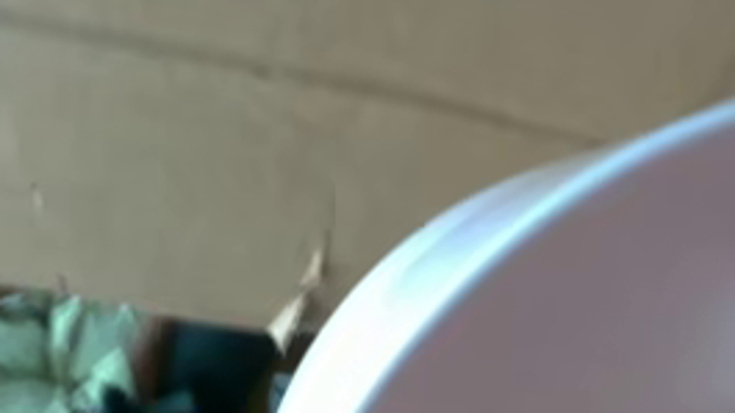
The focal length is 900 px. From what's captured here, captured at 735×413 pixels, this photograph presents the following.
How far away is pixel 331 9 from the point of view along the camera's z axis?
1.019ft

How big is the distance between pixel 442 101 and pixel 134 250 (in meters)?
0.144

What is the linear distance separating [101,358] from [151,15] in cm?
121.5

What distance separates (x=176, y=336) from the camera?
4.803 ft

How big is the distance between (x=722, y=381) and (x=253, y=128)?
24.1 centimetres

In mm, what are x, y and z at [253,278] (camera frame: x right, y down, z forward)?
(-51, 32, 400)

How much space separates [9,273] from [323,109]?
16.1cm

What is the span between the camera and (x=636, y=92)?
349 millimetres

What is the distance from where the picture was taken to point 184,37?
0.311 meters

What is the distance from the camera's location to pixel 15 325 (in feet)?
4.664

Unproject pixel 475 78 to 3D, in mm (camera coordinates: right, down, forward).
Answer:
(38, -45, 337)

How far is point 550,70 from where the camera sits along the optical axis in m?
0.338

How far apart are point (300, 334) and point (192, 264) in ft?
0.230

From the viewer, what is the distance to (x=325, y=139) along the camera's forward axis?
0.349 metres

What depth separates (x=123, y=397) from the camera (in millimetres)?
1395

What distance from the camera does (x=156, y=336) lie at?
4.775ft

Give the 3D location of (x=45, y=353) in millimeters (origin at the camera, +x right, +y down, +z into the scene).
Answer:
(-530, 241, 1420)
